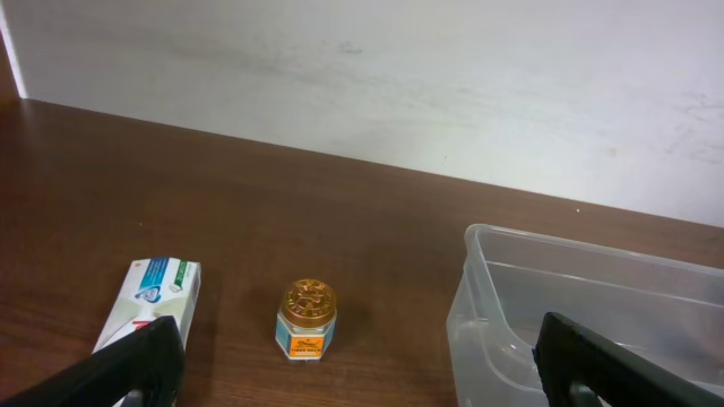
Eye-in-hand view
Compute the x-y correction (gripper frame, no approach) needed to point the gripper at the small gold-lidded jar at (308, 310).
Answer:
1.5 inches to the left; 4.2 inches down.
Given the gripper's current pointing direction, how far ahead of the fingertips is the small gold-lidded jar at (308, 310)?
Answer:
5.0 inches.
